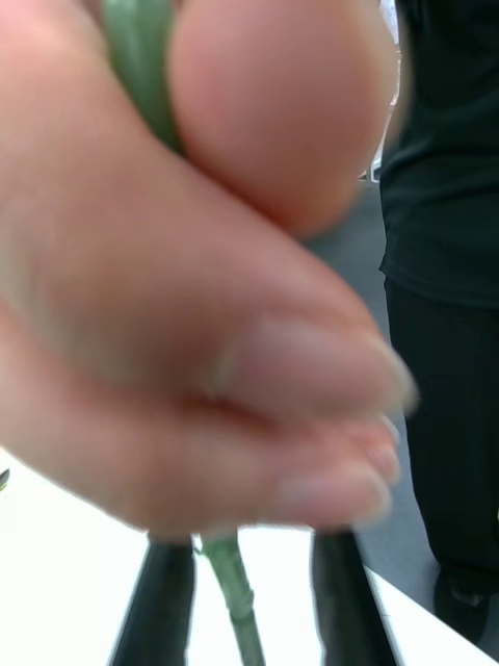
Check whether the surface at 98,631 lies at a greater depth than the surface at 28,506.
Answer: No.
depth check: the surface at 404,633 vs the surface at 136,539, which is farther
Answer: The surface at 136,539.
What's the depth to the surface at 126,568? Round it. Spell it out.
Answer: Forty-one centimetres.
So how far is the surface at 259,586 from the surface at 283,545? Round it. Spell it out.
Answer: Four centimetres.
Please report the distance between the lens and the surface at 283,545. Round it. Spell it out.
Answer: Thirty-nine centimetres.
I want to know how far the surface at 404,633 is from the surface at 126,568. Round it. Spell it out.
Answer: Twenty-six centimetres.
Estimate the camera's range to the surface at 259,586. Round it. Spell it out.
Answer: Thirty-seven centimetres.
